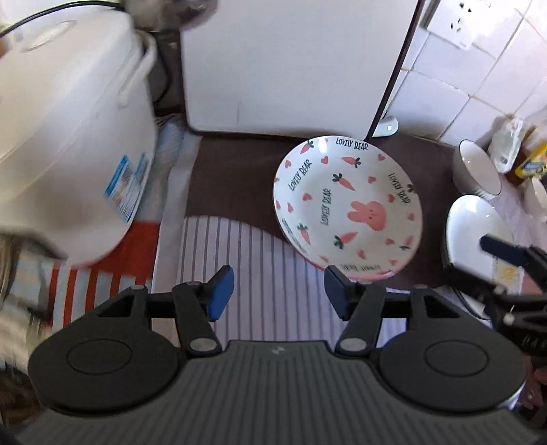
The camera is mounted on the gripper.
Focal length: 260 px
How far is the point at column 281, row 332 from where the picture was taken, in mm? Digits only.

246

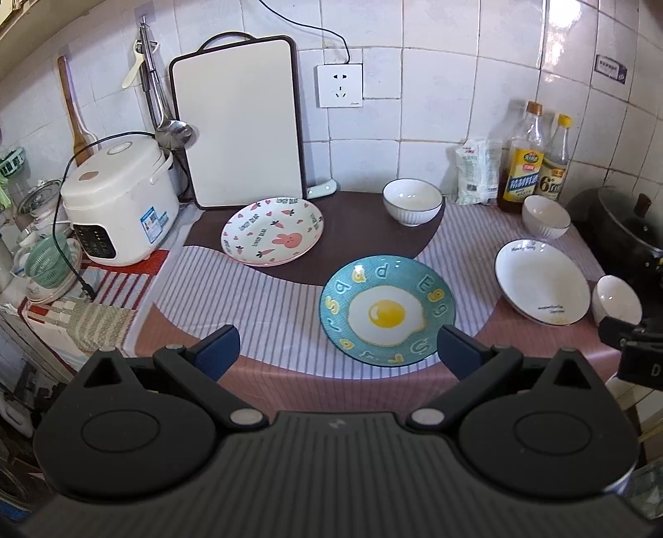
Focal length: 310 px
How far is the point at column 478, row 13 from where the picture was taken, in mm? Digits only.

396

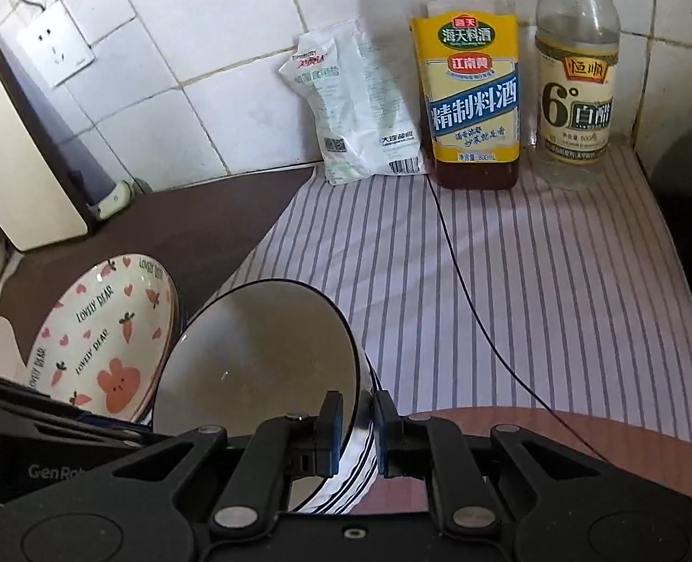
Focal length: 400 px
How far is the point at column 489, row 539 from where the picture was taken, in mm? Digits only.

49

